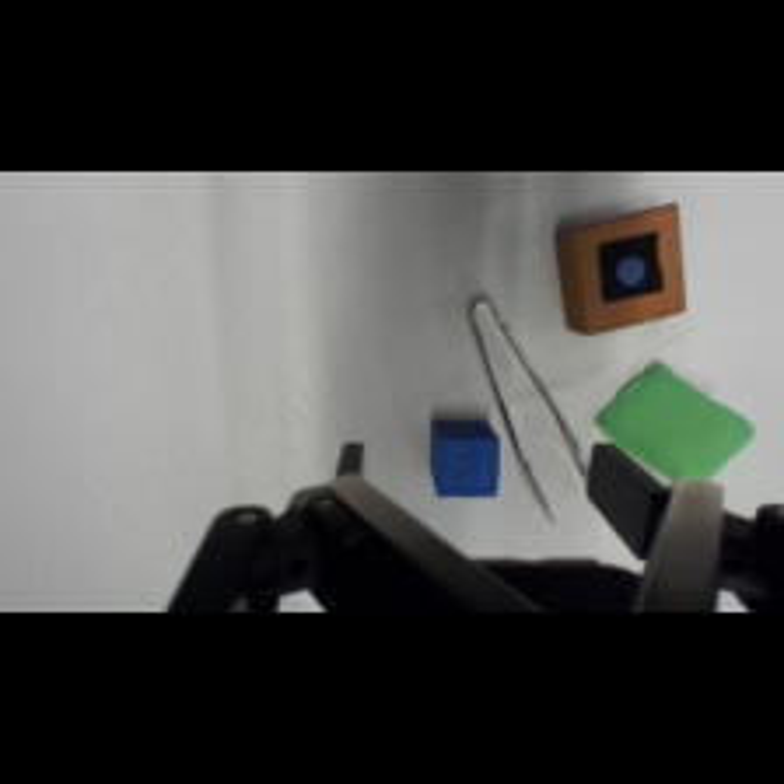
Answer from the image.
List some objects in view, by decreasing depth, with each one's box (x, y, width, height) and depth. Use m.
- green cloth: [598, 364, 158, 116], 0.400 m
- blue cube: [430, 420, 70, 77], 0.382 m
- brown wooden box: [556, 206, 130, 130], 0.362 m

